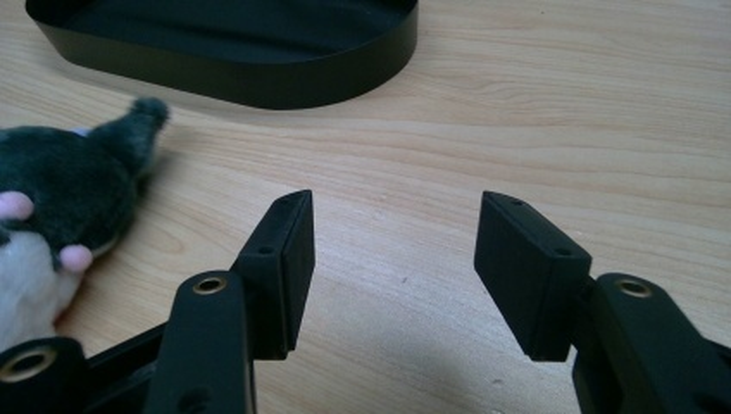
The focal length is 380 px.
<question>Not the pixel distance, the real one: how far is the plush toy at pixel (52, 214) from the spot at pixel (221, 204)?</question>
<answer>roughly 6.2 centimetres</answer>
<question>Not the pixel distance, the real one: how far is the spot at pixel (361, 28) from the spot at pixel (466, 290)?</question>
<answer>roughly 20.1 centimetres</answer>
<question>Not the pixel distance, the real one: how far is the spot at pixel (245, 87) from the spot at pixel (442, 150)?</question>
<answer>roughly 11.4 centimetres</answer>
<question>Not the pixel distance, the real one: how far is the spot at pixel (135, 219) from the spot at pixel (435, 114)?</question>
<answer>roughly 15.9 centimetres</answer>
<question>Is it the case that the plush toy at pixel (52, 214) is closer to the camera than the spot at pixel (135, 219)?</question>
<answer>yes</answer>
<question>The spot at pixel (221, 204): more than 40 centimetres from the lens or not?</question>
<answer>no</answer>
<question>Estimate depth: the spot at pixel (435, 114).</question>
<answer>roughly 20.4 centimetres</answer>
